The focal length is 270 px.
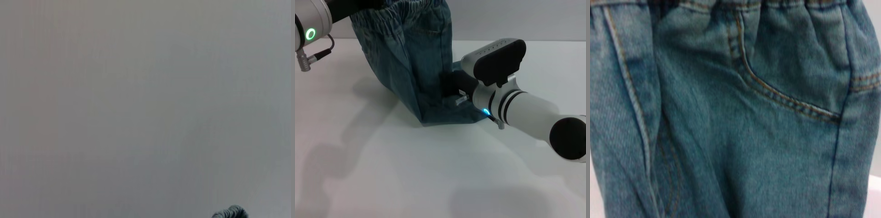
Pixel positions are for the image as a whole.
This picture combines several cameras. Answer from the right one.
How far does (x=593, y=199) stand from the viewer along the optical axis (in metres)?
0.316

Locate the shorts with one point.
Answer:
(735,118)

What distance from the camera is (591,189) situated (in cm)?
32.9
